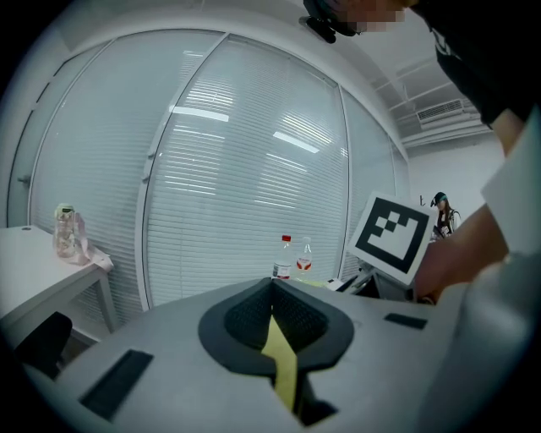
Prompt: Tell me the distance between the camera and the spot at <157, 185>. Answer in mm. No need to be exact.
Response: 416 millimeters

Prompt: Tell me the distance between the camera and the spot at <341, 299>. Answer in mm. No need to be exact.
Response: 63 millimeters

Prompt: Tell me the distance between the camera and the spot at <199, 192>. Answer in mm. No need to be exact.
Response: 489 millimeters

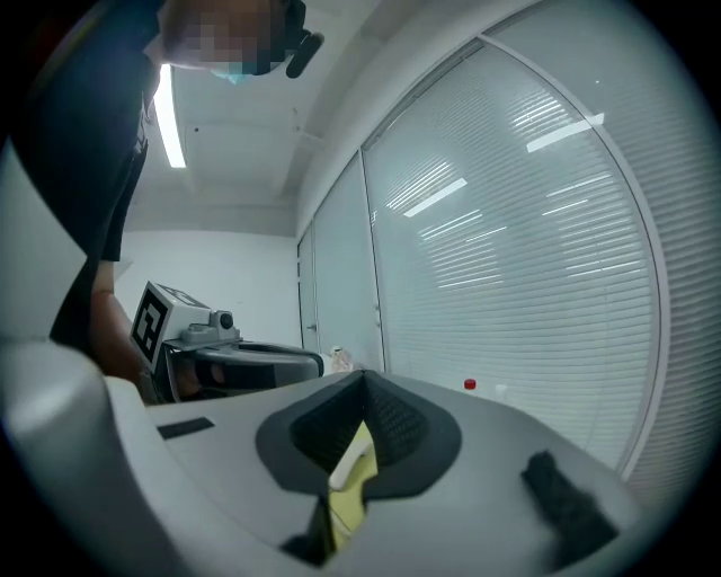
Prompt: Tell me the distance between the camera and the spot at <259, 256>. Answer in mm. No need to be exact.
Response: 2516 millimeters

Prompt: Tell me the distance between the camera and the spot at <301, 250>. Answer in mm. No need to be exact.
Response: 2641 millimeters

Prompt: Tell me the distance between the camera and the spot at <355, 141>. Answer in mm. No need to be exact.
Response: 1233 millimeters

